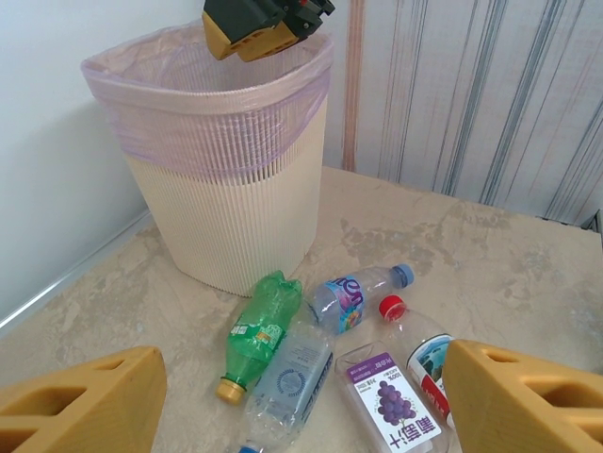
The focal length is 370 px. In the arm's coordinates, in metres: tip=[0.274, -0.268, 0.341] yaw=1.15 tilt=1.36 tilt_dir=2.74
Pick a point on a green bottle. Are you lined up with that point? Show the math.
Green bottle: at (260, 326)
Going straight down, the gripper lands: below the image
Offset right in the image: about -0.060 m
Offset up in the image: about 0.207 m
Image right, in the arm's axes = (cos(yaw), sin(yaw)) = (cos(1.15), sin(1.15)) = (0.408, 0.913)
Image up, in the arm's axes = (-sin(yaw), cos(yaw)) = (-0.913, 0.408)
Move = offset right * image right + offset up * image up = -0.060 * (0.408, 0.913) + 0.207 * (-0.913, 0.408) = (-0.213, 0.030) m
Goal = tip + move = (0.274, -0.268) + (-0.213, 0.030) = (0.061, -0.238) m
Distance to move = sqrt((-0.213)^2 + 0.030^2) = 0.215 m
Lined up (within 0.02 m)? 0.215 >= 0.02, so no
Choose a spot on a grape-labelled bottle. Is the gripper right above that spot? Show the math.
Grape-labelled bottle: at (386, 406)
Going straight down, the gripper lands: below the image
Offset right in the image: about 0.071 m
Offset up in the image: about 0.123 m
Image right, in the arm's axes = (cos(yaw), sin(yaw)) = (cos(1.15), sin(1.15)) = (0.408, 0.913)
Image up, in the arm's axes = (-sin(yaw), cos(yaw)) = (-0.913, 0.408)
Move = offset right * image right + offset up * image up = 0.071 * (0.408, 0.913) + 0.123 * (-0.913, 0.408) = (-0.083, 0.115) m
Goal = tip + move = (0.274, -0.268) + (-0.083, 0.115) = (0.191, -0.153) m
Distance to move = sqrt((-0.083)^2 + 0.115^2) = 0.142 m
Lined up (within 0.02 m)? 0.142 >= 0.02, so no
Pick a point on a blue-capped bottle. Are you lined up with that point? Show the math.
Blue-capped bottle: at (353, 297)
Going straight down, the gripper lands: below the image
Offset right in the image: about 0.051 m
Offset up in the image: about 0.242 m
Image right, in the arm's axes = (cos(yaw), sin(yaw)) = (cos(1.15), sin(1.15)) = (0.408, 0.913)
Image up, in the arm's axes = (-sin(yaw), cos(yaw)) = (-0.913, 0.408)
Move = offset right * image right + offset up * image up = 0.051 * (0.408, 0.913) + 0.242 * (-0.913, 0.408) = (-0.200, 0.145) m
Goal = tip + move = (0.274, -0.268) + (-0.200, 0.145) = (0.074, -0.123) m
Distance to move = sqrt((-0.200)^2 + 0.145^2) = 0.247 m
Lined up (within 0.02 m)? 0.247 >= 0.02, so no
